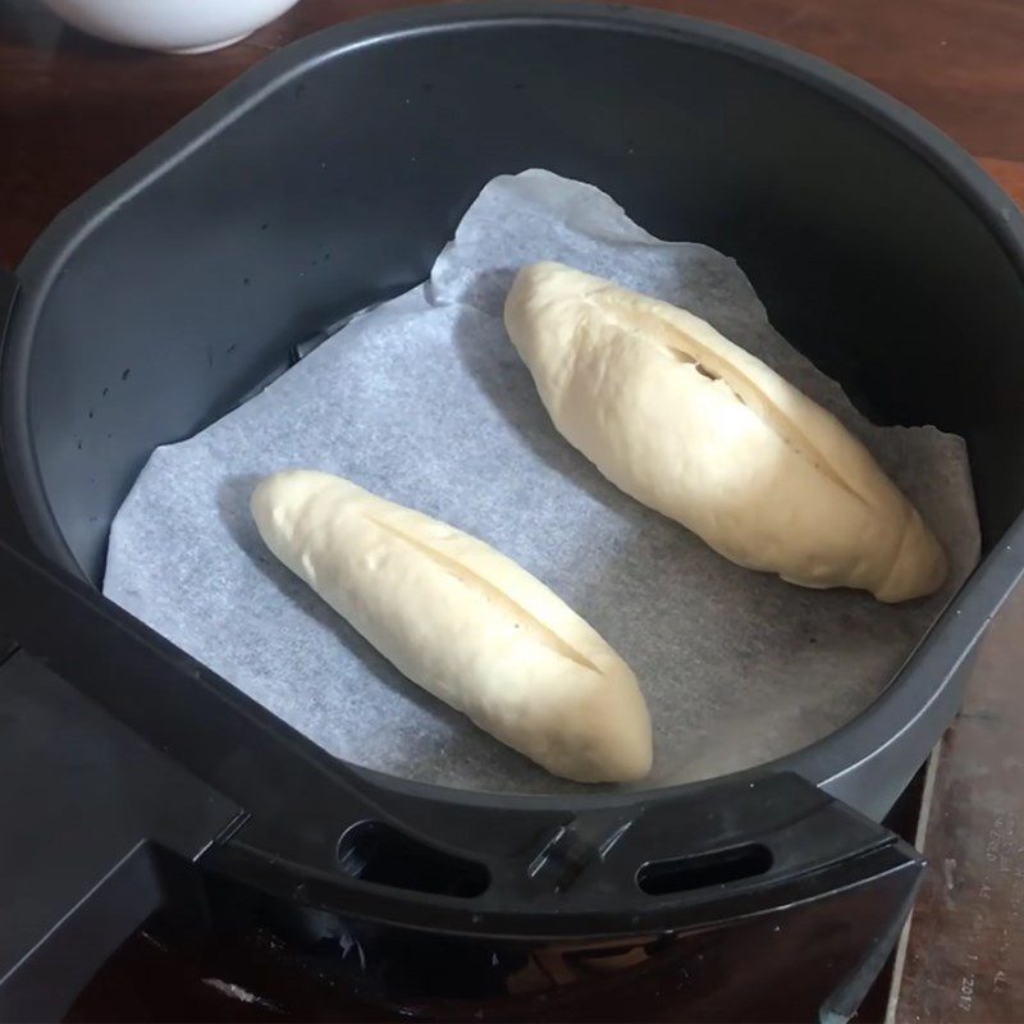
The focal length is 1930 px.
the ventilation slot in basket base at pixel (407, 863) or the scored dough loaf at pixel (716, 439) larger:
scored dough loaf
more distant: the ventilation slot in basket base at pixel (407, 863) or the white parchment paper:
white parchment paper
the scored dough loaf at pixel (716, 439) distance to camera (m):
0.49
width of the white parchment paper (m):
0.22
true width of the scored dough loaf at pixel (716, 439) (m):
0.05
